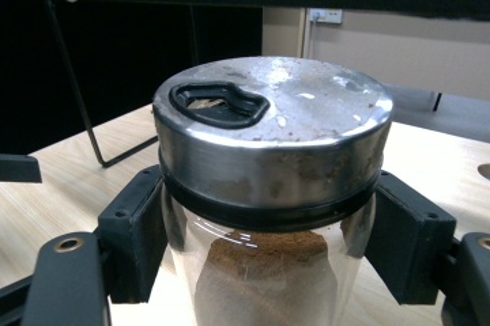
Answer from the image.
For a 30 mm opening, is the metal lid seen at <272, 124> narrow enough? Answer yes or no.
No

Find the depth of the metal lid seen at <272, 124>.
Approximately 2 in

